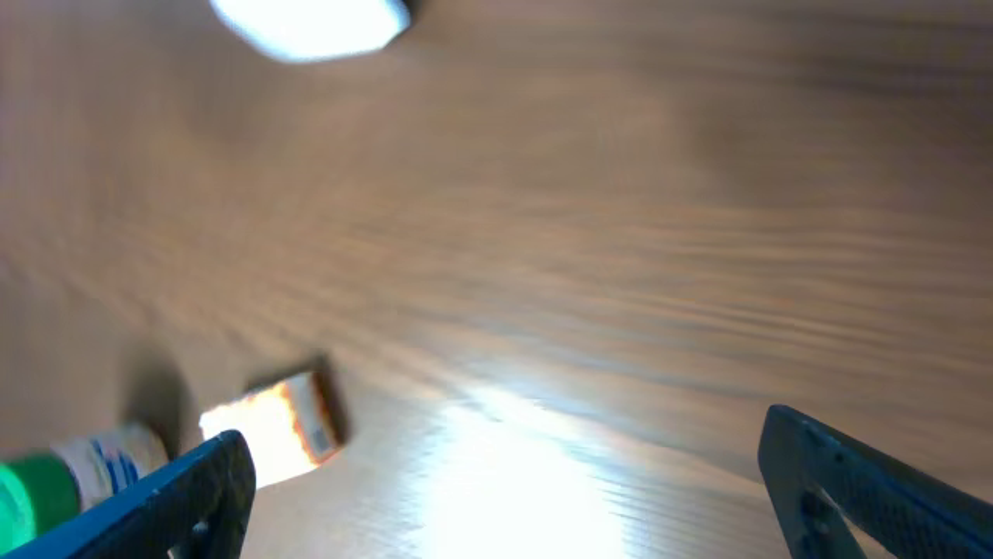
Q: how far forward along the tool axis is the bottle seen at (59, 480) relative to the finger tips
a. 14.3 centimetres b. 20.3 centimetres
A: a
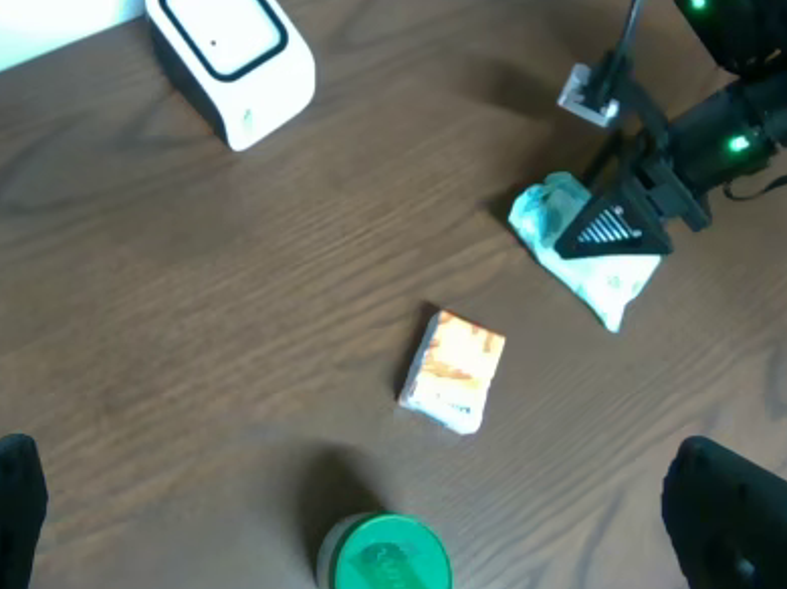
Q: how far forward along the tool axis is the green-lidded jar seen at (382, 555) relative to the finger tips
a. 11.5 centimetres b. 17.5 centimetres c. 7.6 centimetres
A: b
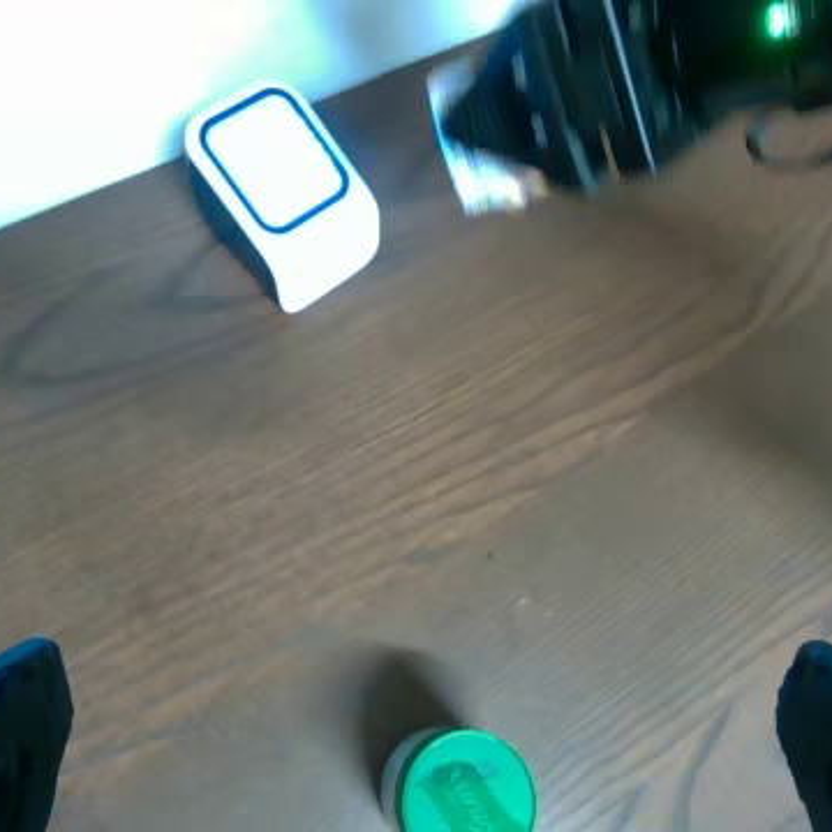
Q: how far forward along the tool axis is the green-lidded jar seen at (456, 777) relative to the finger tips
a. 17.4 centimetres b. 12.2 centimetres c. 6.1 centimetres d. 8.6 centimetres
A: a
